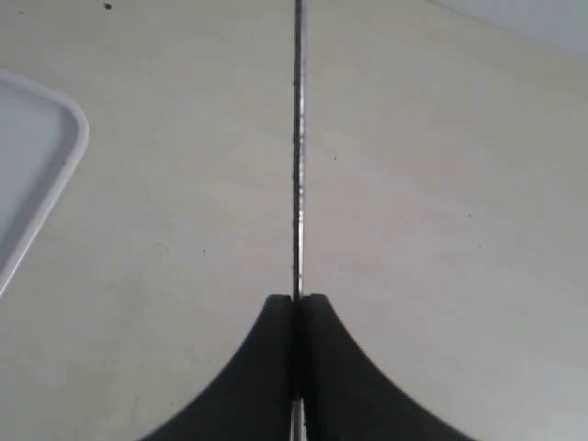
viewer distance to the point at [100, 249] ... 28 cm.
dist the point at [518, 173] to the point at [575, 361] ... 14 cm.
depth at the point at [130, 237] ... 29 cm.
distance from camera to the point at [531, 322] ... 31 cm.
